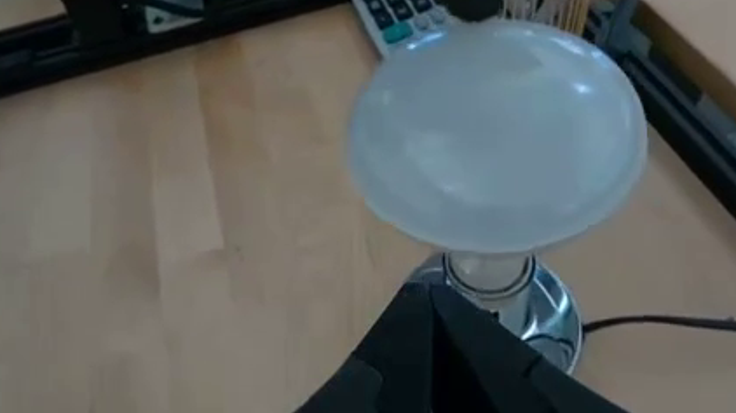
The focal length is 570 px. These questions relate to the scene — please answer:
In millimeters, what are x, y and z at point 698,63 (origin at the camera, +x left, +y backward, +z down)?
(-249, -424, -108)

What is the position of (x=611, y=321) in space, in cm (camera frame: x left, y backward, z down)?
(-13.1, -30.4, 6.2)

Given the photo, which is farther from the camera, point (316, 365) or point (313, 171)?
point (313, 171)

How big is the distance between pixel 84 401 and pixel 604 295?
29.4cm

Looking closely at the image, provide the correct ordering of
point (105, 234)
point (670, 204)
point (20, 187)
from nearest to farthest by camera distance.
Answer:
point (670, 204), point (105, 234), point (20, 187)

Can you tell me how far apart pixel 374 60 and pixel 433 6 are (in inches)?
2.61

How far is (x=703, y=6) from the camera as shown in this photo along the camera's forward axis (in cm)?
45.5

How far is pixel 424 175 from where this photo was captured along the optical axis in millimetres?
177

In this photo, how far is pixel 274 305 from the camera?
334 millimetres

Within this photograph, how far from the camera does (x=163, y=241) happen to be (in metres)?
0.37

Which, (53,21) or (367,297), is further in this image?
(53,21)

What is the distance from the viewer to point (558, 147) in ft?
0.56

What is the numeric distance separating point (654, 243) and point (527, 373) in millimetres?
302

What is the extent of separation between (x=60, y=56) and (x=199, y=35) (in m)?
0.12

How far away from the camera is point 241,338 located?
1.062 feet

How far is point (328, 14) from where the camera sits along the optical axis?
50.0cm

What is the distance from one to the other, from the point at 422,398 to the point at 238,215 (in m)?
0.33

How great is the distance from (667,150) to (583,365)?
0.17 m

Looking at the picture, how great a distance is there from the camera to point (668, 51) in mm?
444

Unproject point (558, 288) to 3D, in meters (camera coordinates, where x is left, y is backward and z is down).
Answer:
(-0.105, -0.312, 0.045)

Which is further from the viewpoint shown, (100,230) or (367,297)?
(100,230)

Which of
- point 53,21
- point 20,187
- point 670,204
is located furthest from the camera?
point 53,21

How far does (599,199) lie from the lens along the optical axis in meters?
0.17
